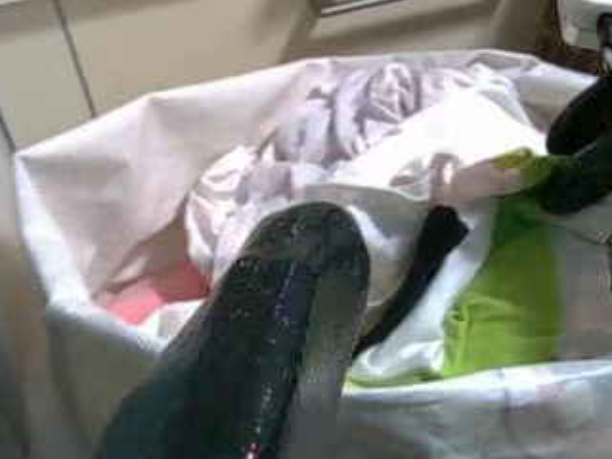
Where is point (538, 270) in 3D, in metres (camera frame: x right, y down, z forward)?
(0.108, 0.020, 0.354)

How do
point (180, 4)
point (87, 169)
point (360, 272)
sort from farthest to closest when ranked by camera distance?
point (180, 4) > point (87, 169) > point (360, 272)

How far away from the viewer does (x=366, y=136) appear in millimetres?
478

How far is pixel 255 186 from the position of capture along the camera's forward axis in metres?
0.487

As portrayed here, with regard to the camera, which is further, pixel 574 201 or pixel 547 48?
pixel 547 48

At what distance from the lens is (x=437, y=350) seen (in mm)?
335

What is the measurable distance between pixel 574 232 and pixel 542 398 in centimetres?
10.2

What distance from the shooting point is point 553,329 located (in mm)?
337

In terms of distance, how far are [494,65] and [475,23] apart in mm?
205

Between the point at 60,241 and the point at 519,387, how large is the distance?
19.6 cm

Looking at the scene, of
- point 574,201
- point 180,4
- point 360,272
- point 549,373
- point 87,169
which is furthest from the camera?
point 180,4

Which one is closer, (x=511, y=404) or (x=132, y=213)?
(x=511, y=404)

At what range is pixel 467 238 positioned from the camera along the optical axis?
14.00 inches

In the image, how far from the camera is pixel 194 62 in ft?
2.092

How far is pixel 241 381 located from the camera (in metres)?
0.066

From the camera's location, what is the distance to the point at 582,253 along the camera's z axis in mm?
351

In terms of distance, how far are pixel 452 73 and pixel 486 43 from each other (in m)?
0.234

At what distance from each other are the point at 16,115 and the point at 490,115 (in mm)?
360

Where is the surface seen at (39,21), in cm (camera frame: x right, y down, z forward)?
(-19.0, -15.0, 57.8)

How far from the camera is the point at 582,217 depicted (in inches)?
13.83

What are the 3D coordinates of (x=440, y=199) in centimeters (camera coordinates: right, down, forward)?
(6.3, -1.4, 35.8)

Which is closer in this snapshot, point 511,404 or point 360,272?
point 360,272

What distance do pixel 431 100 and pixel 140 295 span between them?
21.2 cm
